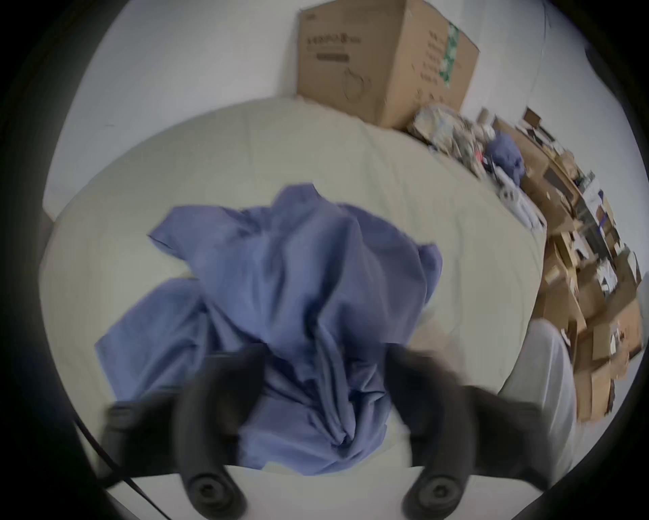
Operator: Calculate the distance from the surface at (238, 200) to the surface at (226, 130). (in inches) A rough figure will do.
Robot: About 13 in.
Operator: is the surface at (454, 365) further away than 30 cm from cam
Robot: No.
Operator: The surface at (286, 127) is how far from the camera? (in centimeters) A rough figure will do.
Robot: Looks like 41 cm.
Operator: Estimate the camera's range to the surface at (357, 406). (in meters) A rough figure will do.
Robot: Approximately 0.12 m.
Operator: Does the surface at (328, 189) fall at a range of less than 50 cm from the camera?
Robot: Yes.
